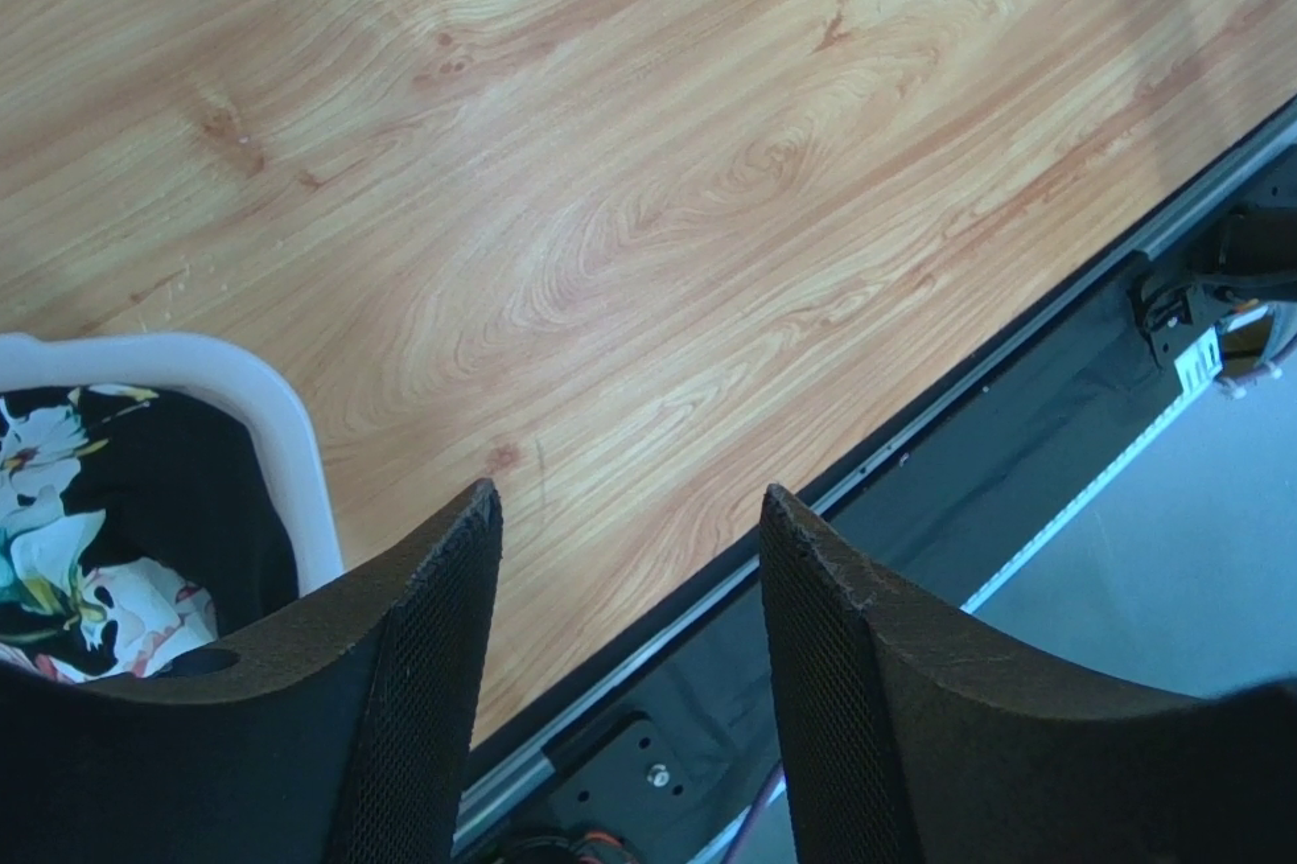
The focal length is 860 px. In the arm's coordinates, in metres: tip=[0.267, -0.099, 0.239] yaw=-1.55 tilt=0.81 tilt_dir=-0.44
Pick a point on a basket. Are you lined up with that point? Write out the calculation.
Basket: at (163, 494)
Where the gripper would land if lowered straight down: (391, 354)
Gap right in the picture ≈ -0.078 m
Gap up in the picture ≈ -0.015 m
Picture right, in the arm's axes = (cos(yaw), sin(yaw)) = (cos(-1.55), sin(-1.55)) = (0.021, -1.000)
Picture up, in the arm's axes = (-sin(yaw), cos(yaw)) = (1.000, 0.021)
Move = gap right × picture right + gap up × picture up = -0.078 × (0.021, -1.000) + (-0.015) × (1.000, 0.021) = (-0.017, 0.078) m
Target = tip + move = (0.267, -0.099) + (-0.017, 0.078) = (0.250, -0.021) m
Length of the move = √((-0.017)² + 0.078²) = 0.080 m
Lined up (within 0.02 m)? 0.080 ≥ 0.02, so no
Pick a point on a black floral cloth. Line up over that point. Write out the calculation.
Black floral cloth: at (13, 507)
Where the gripper would land if lowered straight down: (391, 354)
Gap right in the picture ≈ -0.106 m
Gap up in the picture ≈ -0.013 m
Picture right, in the arm's axes = (cos(yaw), sin(yaw)) = (cos(-1.55), sin(-1.55)) = (0.021, -1.000)
Picture up, in the arm's axes = (-sin(yaw), cos(yaw)) = (1.000, 0.021)
Move = gap right × picture right + gap up × picture up = -0.106 × (0.021, -1.000) + (-0.013) × (1.000, 0.021) = (-0.015, 0.106) m
Target = tip + move = (0.267, -0.099) + (-0.015, 0.106) = (0.252, 0.007) m
Length of the move = √((-0.015)² + 0.106²) = 0.107 m
Lined up before the move (within 0.02 m)? 0.107 ≥ 0.02, so no
